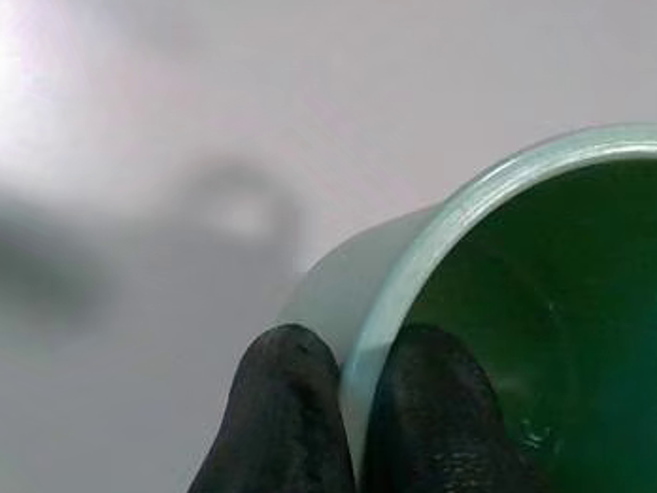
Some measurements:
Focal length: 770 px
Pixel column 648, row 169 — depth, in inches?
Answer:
3.9 inches
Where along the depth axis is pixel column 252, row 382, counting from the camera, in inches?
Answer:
2.9 inches
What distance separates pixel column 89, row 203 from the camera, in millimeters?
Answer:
221 millimeters
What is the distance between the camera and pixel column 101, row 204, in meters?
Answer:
0.223 meters
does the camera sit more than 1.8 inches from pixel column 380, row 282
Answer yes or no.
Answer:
yes
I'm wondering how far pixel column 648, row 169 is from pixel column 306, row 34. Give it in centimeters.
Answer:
19.3 centimeters
